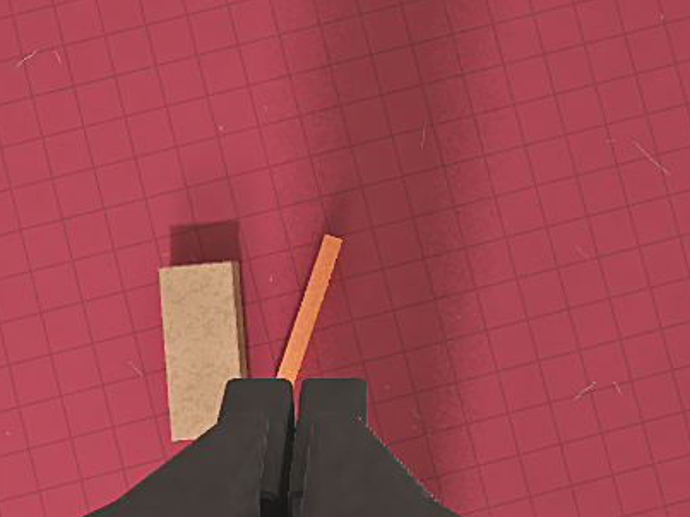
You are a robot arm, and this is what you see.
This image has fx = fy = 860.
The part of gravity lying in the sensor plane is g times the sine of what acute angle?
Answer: 1°
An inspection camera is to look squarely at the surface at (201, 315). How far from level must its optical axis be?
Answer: 90°
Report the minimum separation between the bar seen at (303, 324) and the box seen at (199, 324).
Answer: 1.3 cm
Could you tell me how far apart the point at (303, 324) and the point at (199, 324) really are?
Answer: 4.9 cm
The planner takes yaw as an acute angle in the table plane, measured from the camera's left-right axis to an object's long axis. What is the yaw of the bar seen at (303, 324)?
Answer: 71°
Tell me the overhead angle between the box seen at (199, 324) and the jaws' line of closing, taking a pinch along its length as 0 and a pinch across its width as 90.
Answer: 85°
